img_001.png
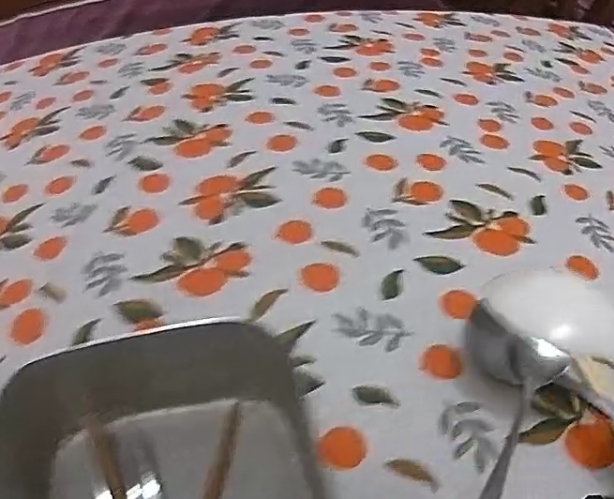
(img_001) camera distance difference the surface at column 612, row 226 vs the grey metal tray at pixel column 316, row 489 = 12.9 cm.
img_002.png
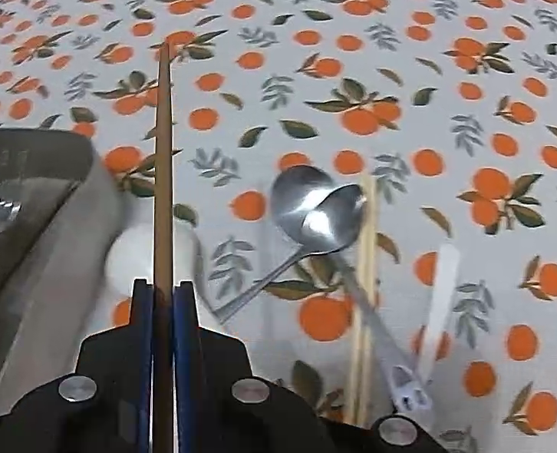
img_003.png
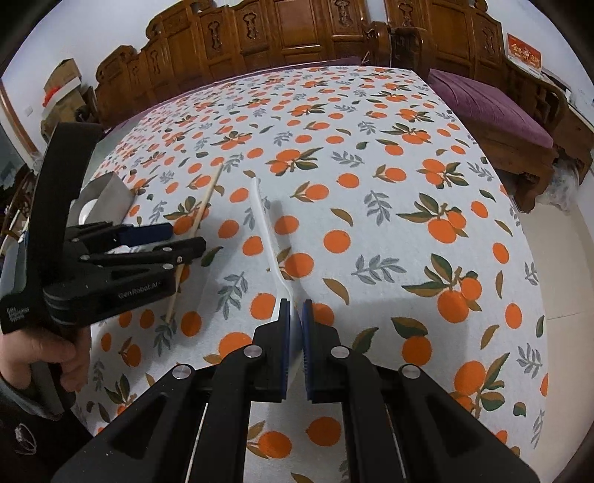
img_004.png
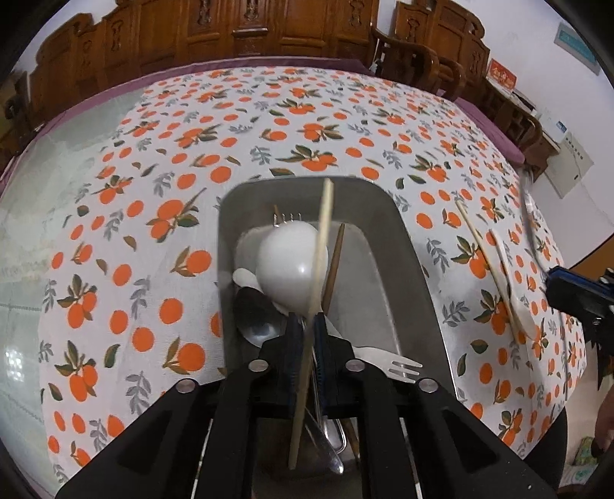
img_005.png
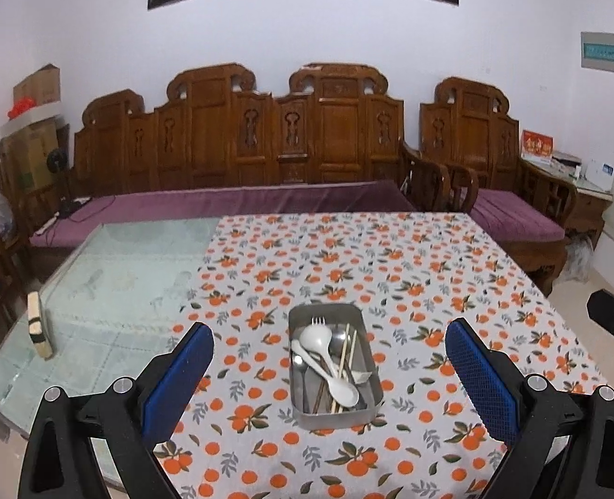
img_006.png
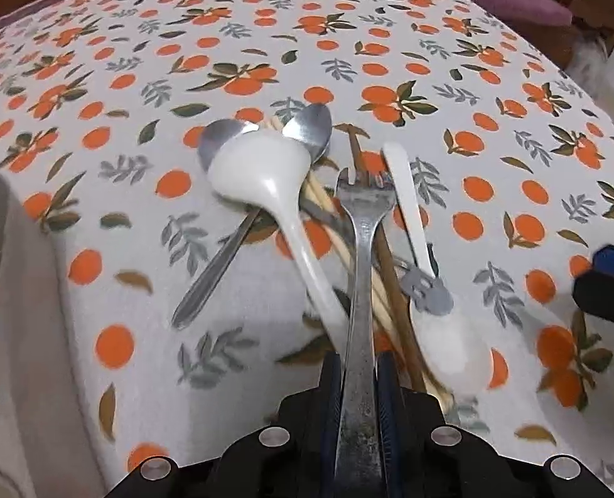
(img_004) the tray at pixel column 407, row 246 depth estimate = 14.9 cm.
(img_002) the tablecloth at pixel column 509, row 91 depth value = 32.2 cm.
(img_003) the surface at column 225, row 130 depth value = 31.8 cm.
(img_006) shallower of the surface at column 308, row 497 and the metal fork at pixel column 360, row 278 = The surface at column 308, row 497.
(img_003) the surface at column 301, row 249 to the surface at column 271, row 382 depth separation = 11.0 cm.
